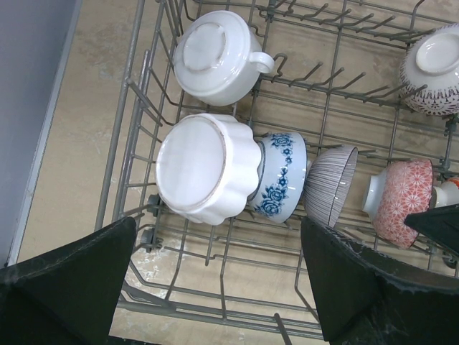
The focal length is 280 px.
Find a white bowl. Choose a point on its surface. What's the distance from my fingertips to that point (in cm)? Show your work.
Where the fingertips would meet: at (217, 222), depth ≈ 14.8 cm
White bowl: at (282, 167), depth ≈ 30.5 cm
Ahead = object depth − fingertip depth = 30.5 − 14.8 = 15.7 cm
Right of the fingertips ≈ 6.2 cm
Down from the fingertips ≈ -3.3 cm
Straight-line distance = √(ahead² + right² + down²) = √(15.7² + 6.2² + (-3.3)²) = 17.2 cm
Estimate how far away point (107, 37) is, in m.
0.43
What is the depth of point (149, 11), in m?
0.43
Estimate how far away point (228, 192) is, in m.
0.30
